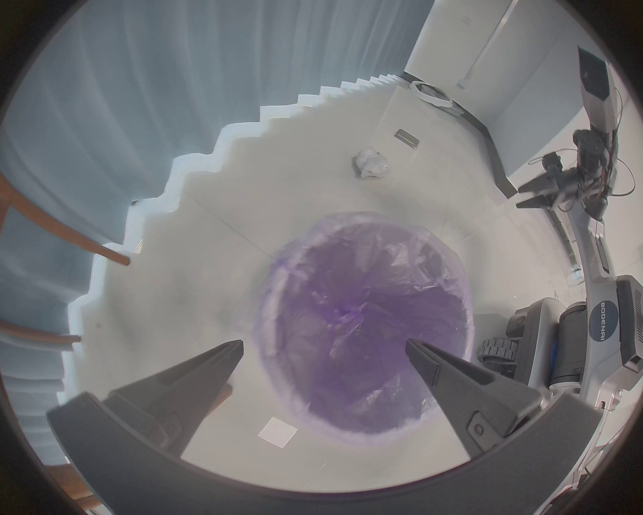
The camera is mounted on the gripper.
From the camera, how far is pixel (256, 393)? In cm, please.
29.1 cm
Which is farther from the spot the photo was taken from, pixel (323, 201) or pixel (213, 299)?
pixel (323, 201)
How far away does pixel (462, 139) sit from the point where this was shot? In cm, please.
88.9 cm
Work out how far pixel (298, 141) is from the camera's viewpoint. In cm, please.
54.3 cm
